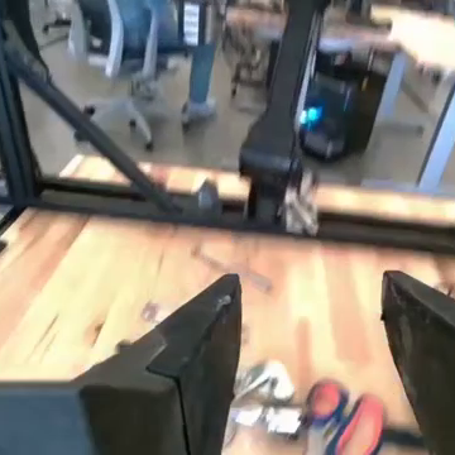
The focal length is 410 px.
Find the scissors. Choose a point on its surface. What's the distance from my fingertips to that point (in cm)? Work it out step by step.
Where the fingertips would meet: at (310, 293), depth ≈ 10.9 cm
Scissors: at (343, 435), depth ≈ 38.1 cm
Ahead = object depth - fingertip depth = 38.1 - 10.9 = 27.2 cm
Right of the fingertips ≈ 5.8 cm
Down from the fingertips ≈ 18.0 cm
Distance = √(ahead² + right² + down²) = √(27.2² + 5.8² + 18.0²) = 33.1 cm
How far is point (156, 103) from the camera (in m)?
2.681
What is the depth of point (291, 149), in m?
0.558
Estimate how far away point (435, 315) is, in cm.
7.9
